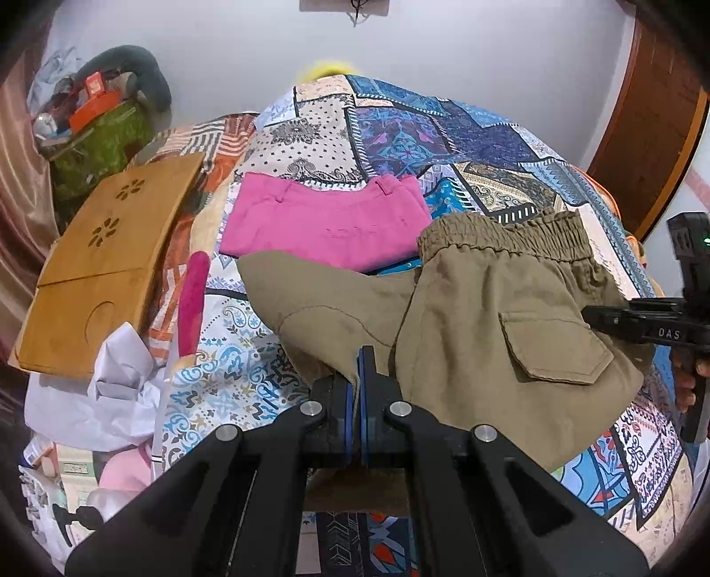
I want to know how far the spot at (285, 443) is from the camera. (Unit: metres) 0.063 metres
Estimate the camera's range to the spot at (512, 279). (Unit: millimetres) 180 millimetres
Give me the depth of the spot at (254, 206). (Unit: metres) 0.320 metres
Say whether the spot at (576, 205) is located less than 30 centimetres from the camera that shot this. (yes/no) No
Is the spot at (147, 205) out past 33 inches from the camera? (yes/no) No
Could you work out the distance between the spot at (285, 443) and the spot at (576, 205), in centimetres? 57.1 centimetres
